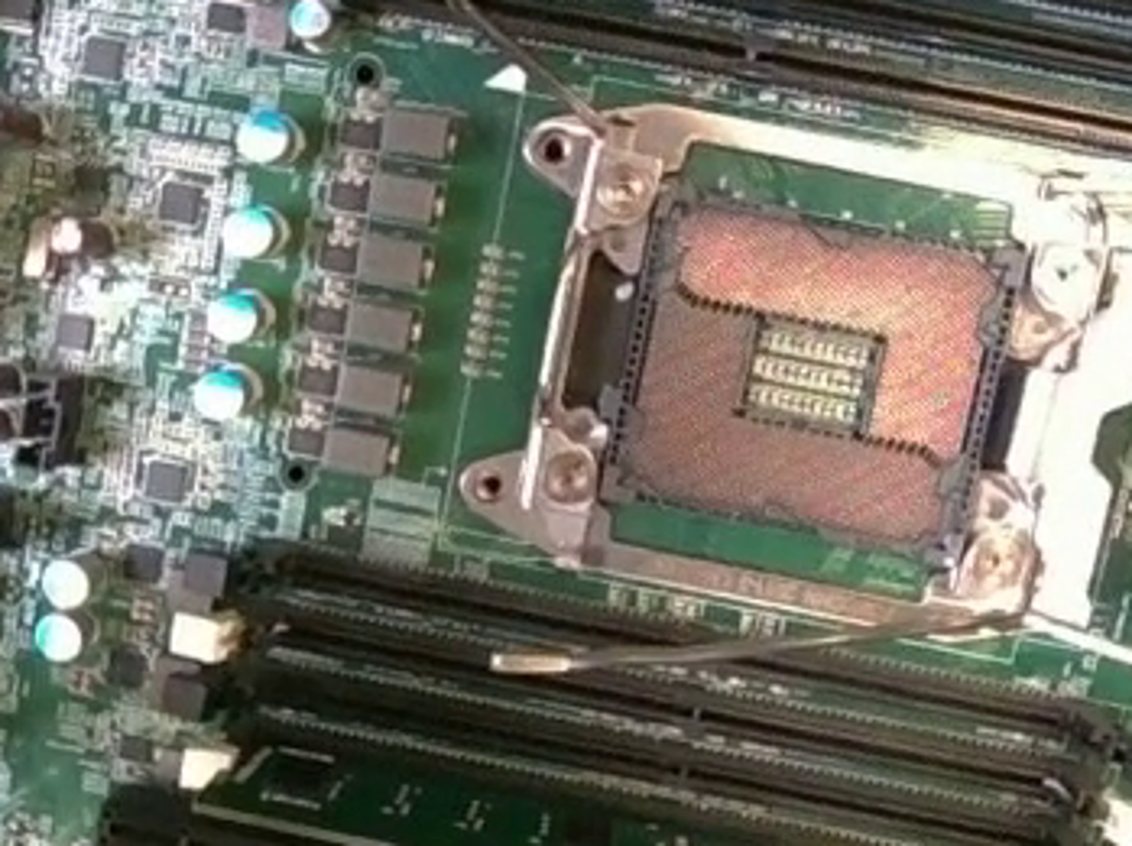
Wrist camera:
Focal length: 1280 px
What is the depth value of the CPU socket seen at column 776, row 380? I need it in cm.
=> 20.8 cm
From this photo, how wide is the CPU socket seen at column 776, row 380? I need it in cm.
=> 8.7 cm
